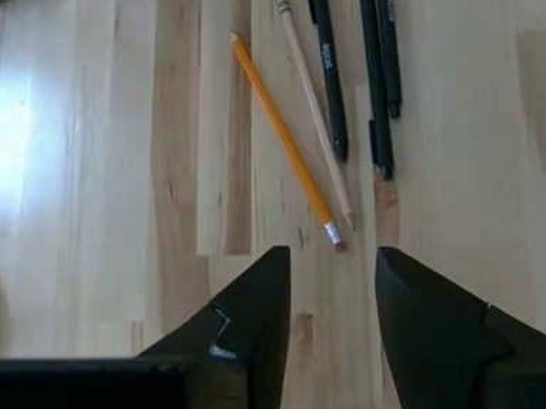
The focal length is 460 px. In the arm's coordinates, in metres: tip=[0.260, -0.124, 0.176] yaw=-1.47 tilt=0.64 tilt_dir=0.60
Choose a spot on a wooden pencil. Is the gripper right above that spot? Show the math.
Wooden pencil: at (313, 106)
Where the gripper would land: (421, 278)
Gap right in the image ≈ -0.066 m
Gap up in the image ≈ 0.118 m
Image right, in the arm's axes = (cos(yaw), sin(yaw)) = (cos(-1.47), sin(-1.47)) = (0.101, -0.995)
Image up, in the arm's axes = (-sin(yaw), cos(yaw)) = (0.995, 0.101)
Move = gap right × image right + gap up × image up = -0.066 × (0.101, -0.995) + 0.118 × (0.995, 0.101) = (0.111, 0.078) m
New position = tip + move = (0.260, -0.124) + (0.111, 0.078) = (0.371, -0.046) m
Distance to move = √(0.111² + 0.078²) = 0.136 m
Lined up (within 0.02 m)? 0.136 ≥ 0.02, so no
